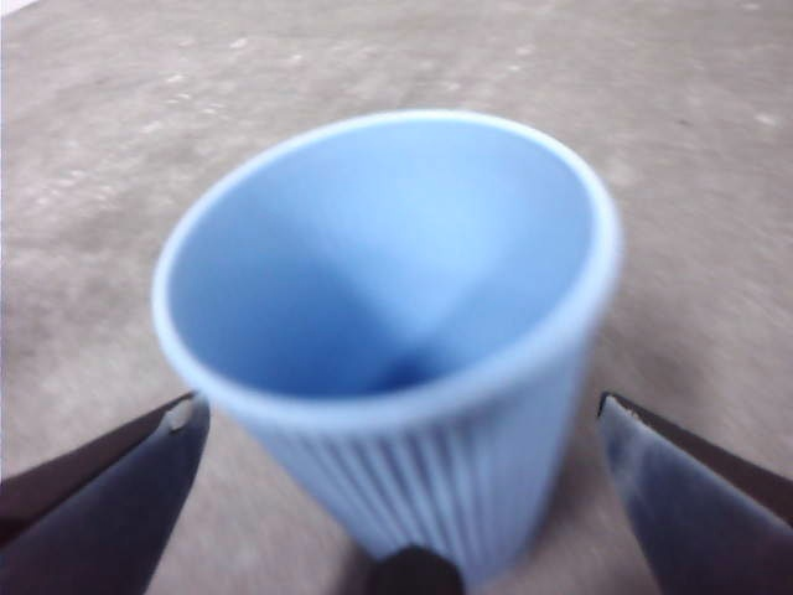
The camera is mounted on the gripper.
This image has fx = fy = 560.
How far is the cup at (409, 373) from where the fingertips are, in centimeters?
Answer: 2.4cm
